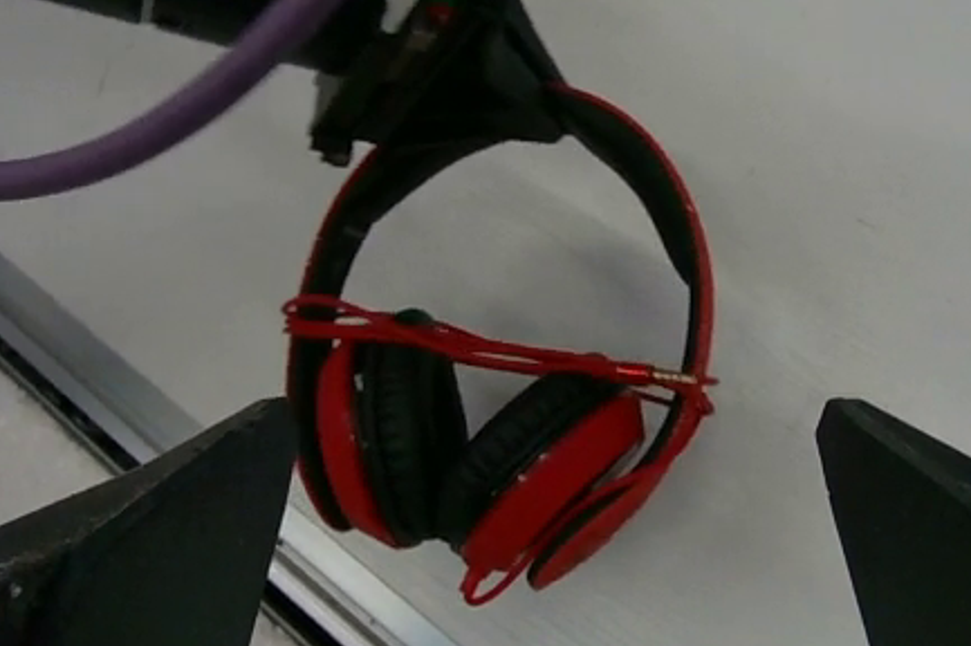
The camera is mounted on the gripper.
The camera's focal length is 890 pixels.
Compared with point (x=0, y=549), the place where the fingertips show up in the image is higher.
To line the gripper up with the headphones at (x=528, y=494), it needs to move 10 mm to the left.
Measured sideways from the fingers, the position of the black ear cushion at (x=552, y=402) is 2 mm to the left.
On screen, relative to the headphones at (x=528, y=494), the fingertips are higher.
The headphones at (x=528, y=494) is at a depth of 282 mm.
